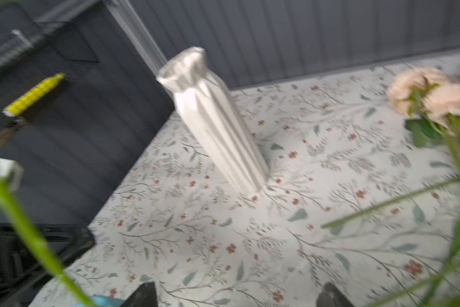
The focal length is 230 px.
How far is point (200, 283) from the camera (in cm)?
36.7
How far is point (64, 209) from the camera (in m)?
0.62
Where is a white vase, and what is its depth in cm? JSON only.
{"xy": [205, 107], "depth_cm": 31.2}
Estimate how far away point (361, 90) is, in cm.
46.7
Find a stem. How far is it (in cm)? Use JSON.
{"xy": [452, 181], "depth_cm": 29.3}
